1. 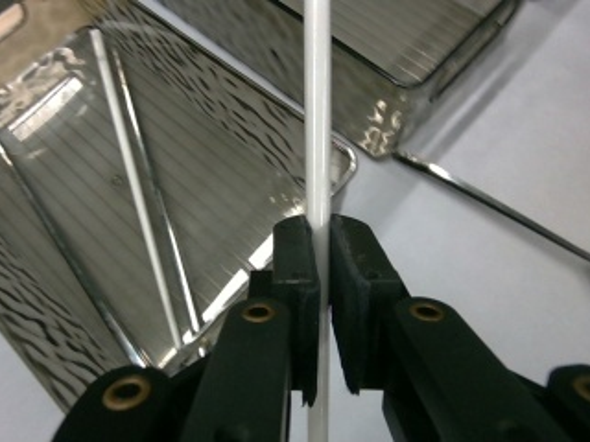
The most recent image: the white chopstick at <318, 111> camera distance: 3.5 inches
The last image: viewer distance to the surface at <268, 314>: 2.7 inches
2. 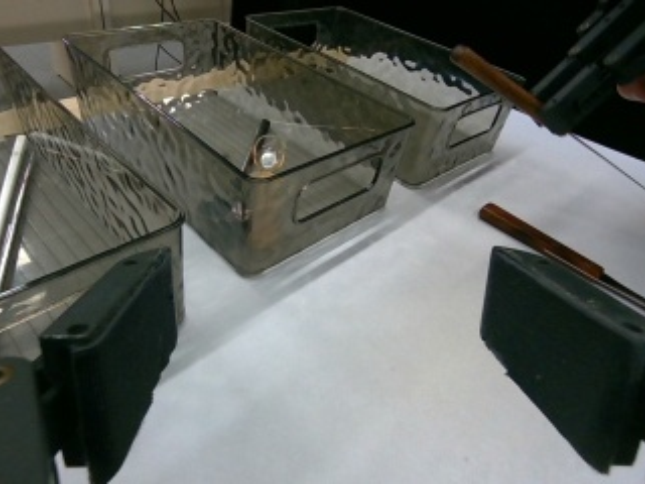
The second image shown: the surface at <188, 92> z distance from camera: 18.3 inches
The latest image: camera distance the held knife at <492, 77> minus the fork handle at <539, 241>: -2.9 inches
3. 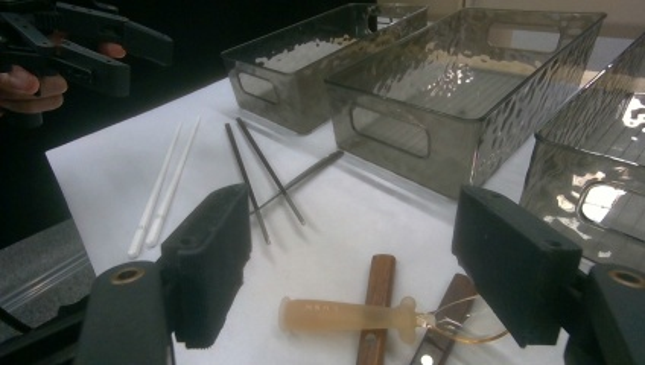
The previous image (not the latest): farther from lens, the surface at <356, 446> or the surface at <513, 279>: the surface at <356, 446>
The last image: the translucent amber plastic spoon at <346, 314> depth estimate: 7.4 inches
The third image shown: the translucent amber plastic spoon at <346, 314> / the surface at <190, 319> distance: 5.2 inches
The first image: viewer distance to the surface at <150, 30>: 9.1 inches
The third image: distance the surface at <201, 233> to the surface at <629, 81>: 16.1 inches
